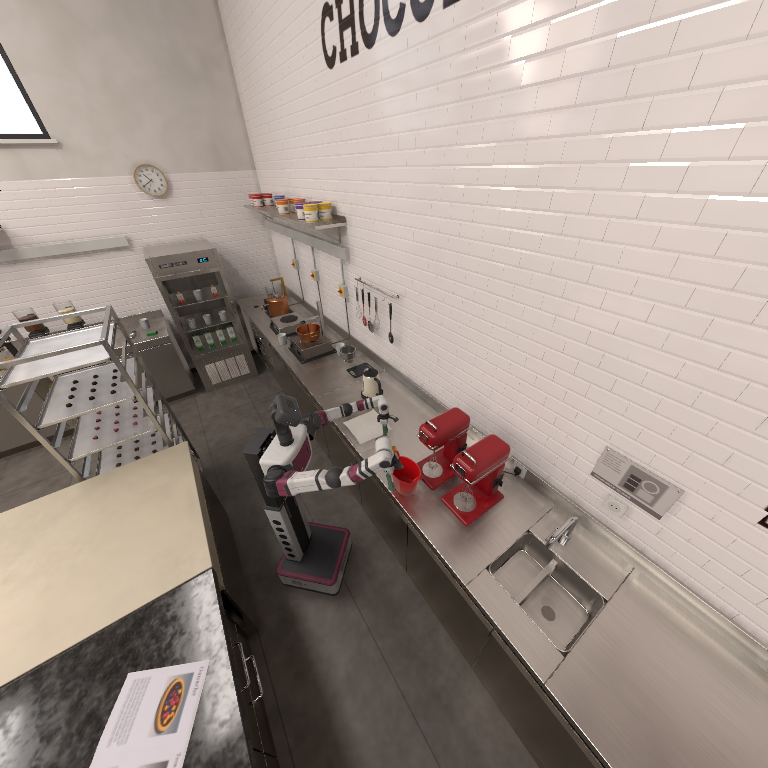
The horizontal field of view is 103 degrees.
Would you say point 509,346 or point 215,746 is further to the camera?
point 509,346

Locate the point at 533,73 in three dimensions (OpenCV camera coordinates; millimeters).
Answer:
(519, -1078, 1061)

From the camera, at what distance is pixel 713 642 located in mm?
1168

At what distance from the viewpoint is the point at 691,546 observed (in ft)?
3.849

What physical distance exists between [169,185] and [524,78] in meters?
3.903

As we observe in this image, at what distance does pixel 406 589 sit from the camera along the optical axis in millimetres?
2140

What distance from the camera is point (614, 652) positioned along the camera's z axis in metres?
1.154

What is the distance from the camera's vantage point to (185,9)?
2.917 m

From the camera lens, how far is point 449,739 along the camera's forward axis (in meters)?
1.580

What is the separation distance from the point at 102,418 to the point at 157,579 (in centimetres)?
138.0

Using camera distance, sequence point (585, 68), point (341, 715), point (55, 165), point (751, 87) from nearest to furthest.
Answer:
point (751, 87) < point (585, 68) < point (341, 715) < point (55, 165)

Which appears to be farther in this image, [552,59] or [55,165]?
[55,165]

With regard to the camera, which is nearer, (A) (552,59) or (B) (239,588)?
(A) (552,59)

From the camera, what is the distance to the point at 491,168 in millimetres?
1303

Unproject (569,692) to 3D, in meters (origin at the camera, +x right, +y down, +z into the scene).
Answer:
(0.651, 1.083, 1.072)

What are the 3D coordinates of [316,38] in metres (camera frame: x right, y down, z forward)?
(-0.433, -2.214, 1.957)

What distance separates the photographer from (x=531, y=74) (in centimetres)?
106.6

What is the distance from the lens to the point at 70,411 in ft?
5.915

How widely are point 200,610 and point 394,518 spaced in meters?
1.051

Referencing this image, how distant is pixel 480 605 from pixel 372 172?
8.006ft

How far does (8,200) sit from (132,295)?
1161mm

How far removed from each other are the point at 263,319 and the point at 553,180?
3399mm

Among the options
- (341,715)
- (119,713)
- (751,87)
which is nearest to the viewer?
(751,87)
